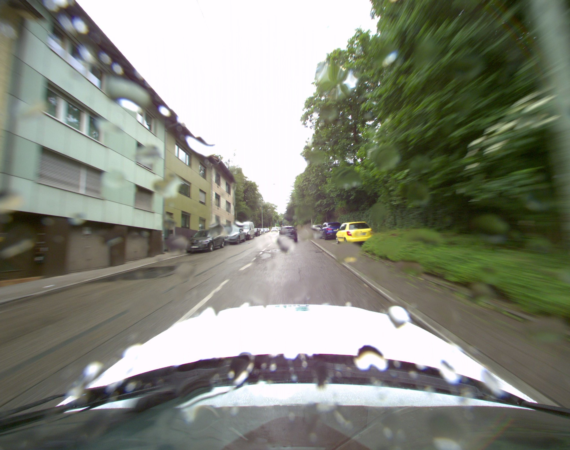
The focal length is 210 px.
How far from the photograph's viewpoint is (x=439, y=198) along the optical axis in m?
6.95

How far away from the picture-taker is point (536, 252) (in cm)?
369

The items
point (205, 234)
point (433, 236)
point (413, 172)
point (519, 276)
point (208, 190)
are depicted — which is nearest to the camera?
point (519, 276)

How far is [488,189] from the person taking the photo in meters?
3.70

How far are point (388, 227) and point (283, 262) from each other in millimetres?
8154

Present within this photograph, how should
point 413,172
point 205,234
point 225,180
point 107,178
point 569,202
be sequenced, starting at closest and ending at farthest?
point 569,202 → point 413,172 → point 107,178 → point 205,234 → point 225,180

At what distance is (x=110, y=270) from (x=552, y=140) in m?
13.0

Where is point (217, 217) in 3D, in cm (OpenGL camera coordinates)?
(-882, 76, -2626)

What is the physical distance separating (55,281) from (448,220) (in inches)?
556

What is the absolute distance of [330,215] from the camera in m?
33.8

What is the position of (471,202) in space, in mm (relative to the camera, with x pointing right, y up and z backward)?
(3577, 406, -4183)

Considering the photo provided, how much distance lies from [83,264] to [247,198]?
65191 millimetres

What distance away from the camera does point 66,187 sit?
8697mm

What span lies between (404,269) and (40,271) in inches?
485

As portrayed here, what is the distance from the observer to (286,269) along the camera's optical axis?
7395mm

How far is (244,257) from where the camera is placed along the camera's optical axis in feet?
36.0

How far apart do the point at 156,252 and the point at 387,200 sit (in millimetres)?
15115

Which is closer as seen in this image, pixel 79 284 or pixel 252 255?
pixel 79 284

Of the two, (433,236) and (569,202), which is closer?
(569,202)

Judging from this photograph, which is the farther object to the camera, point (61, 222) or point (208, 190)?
point (208, 190)

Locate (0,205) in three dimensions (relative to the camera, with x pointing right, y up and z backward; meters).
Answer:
(-8.82, 0.53, -6.52)

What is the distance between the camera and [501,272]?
3378mm

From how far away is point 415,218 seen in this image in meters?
10.5
